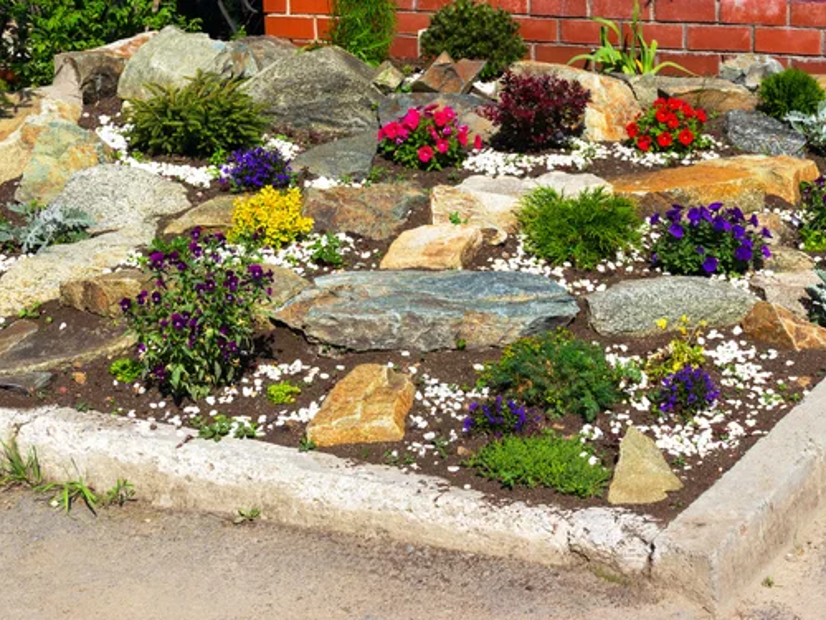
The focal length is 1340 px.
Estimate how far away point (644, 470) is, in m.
5.06
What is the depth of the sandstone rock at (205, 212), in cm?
748.0
